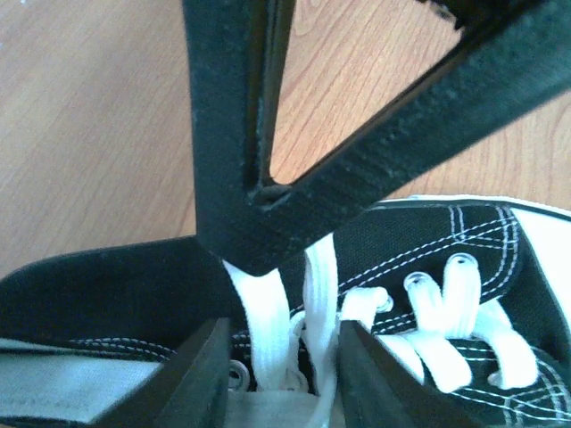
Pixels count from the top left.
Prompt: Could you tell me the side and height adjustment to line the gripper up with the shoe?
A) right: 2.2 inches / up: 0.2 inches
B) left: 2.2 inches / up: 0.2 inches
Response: A

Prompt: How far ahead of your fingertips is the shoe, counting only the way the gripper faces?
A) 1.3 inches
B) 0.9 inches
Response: B

